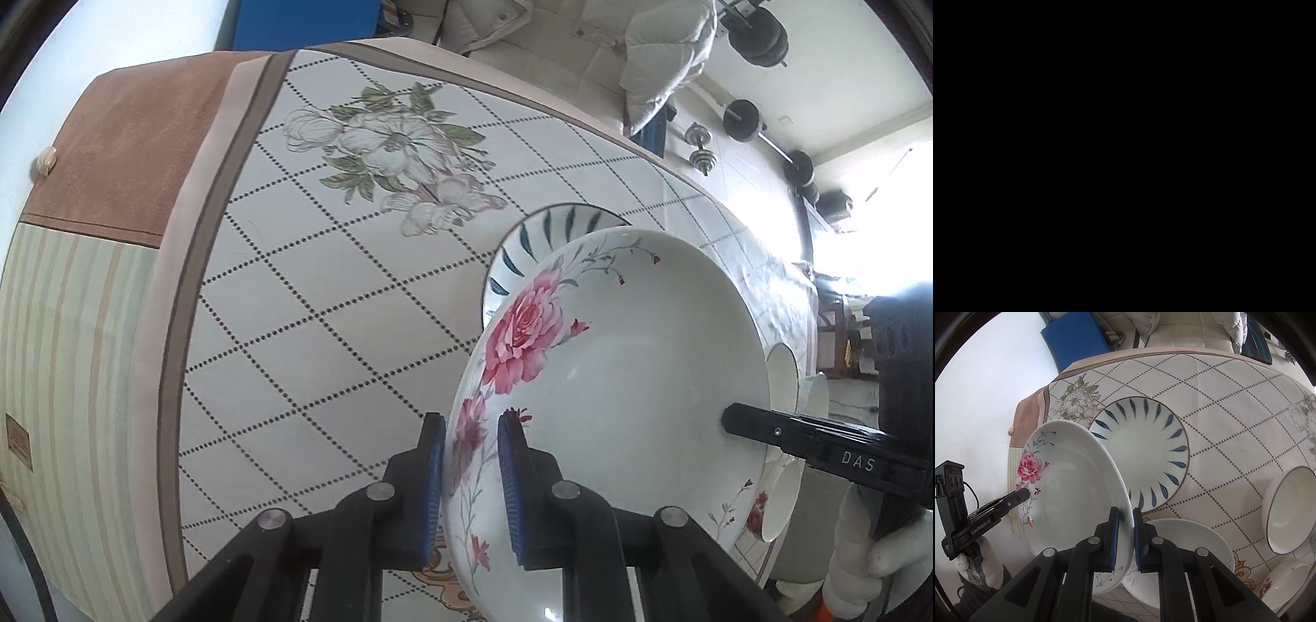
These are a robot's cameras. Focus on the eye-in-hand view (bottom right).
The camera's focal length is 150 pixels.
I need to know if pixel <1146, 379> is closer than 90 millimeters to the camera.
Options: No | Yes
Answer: No
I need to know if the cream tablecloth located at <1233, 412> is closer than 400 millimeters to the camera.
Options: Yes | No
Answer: Yes
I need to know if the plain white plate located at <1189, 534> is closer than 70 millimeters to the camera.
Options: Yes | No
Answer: No
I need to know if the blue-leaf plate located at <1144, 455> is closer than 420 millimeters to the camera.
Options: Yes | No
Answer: Yes
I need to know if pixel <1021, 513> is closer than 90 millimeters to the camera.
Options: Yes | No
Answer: No
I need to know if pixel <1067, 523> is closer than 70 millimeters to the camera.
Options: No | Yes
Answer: No
